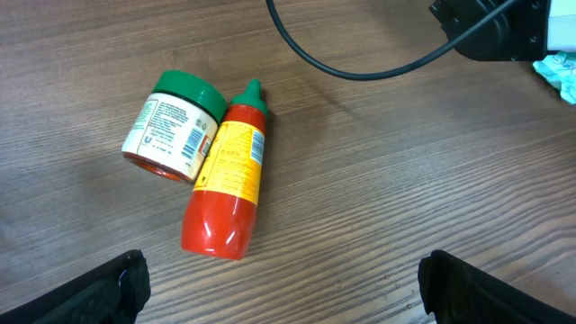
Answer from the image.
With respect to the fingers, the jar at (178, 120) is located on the left.
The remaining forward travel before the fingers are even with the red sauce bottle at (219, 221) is 11.8 cm.
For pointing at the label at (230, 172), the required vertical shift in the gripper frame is down.
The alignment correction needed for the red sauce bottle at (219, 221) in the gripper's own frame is 5.5 cm left and 7.3 cm down.
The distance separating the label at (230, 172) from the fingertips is 16.2 cm.
